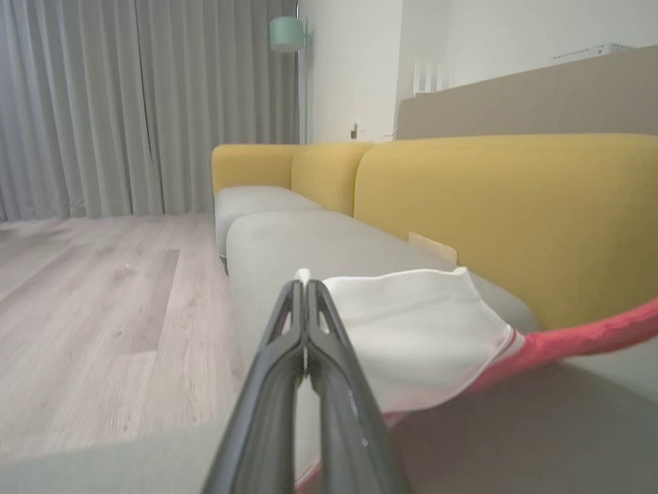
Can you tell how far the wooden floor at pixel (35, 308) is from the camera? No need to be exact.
128 centimetres
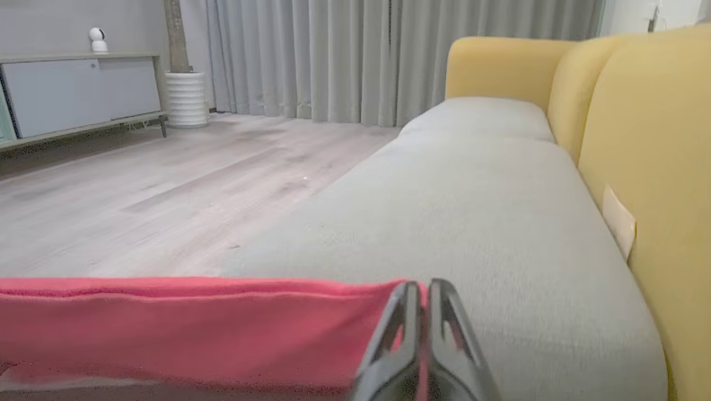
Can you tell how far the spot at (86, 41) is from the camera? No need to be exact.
299 centimetres
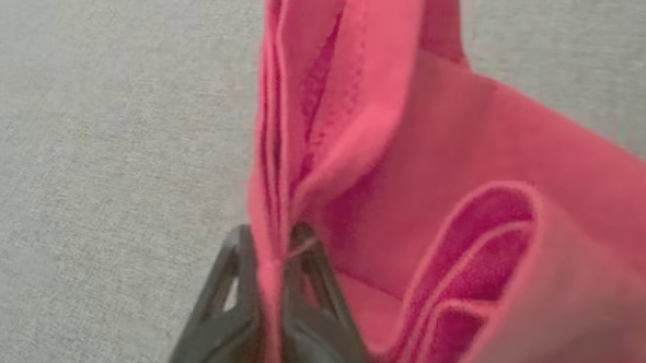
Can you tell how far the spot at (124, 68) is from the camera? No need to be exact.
31 centimetres
